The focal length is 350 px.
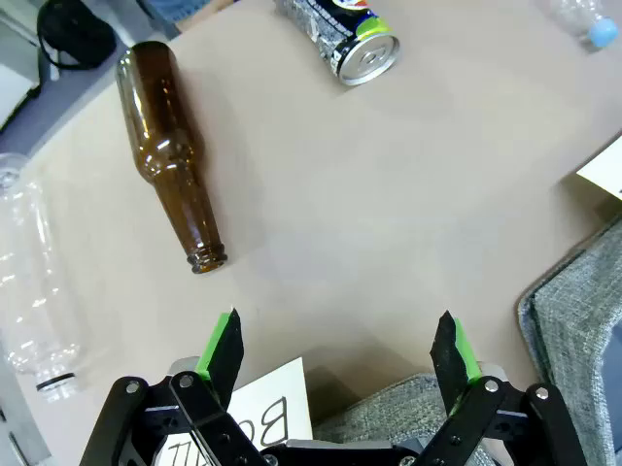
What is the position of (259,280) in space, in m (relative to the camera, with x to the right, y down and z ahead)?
(-0.037, 0.030, 0.248)

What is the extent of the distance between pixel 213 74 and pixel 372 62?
13.5 centimetres

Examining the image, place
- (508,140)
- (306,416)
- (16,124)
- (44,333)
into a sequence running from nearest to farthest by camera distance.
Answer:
(306,416) < (508,140) < (44,333) < (16,124)

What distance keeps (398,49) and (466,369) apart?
0.242 meters

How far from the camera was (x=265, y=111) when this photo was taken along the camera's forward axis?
10.23 inches

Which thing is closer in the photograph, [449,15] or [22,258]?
[449,15]

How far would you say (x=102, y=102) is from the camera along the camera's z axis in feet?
0.960

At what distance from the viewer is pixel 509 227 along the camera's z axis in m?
0.223

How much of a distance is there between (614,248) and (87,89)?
6.678ft

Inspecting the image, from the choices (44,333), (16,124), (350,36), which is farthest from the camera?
(16,124)

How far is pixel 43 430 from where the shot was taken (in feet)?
0.901

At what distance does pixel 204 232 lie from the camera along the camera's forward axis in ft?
0.740

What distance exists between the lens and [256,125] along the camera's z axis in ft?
0.852

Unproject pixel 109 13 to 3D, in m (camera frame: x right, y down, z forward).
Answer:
(-1.172, -1.306, 1.499)

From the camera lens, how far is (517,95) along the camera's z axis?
0.228 meters

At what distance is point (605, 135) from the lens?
21.2 cm

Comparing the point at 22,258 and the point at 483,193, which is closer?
the point at 483,193

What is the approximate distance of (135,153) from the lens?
229 mm

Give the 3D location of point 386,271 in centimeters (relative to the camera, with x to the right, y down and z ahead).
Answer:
(5.1, 2.2, 23.5)

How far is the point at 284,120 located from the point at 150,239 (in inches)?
5.62

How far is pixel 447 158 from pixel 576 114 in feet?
0.428

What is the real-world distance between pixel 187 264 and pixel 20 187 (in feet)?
0.774

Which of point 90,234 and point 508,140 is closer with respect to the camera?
point 508,140
